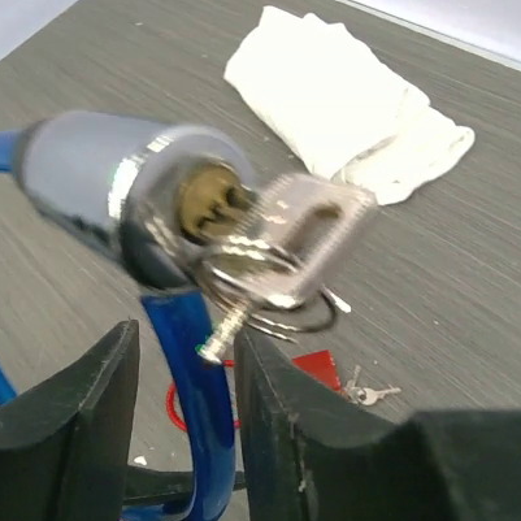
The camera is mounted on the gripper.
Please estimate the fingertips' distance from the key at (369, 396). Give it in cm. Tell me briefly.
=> The distance from the fingertips to the key at (369, 396) is 28.5 cm.
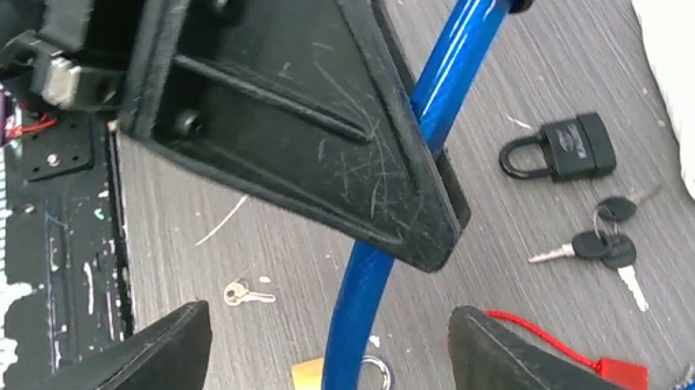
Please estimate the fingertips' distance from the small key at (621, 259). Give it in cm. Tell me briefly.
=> The distance from the fingertips to the small key at (621, 259) is 35.4 cm.
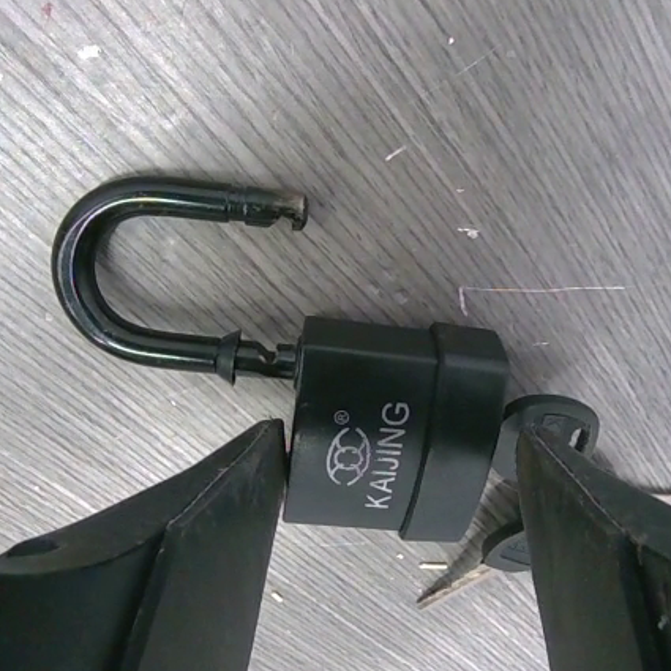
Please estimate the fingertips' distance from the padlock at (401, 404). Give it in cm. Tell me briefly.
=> The distance from the fingertips to the padlock at (401, 404) is 1.3 cm.
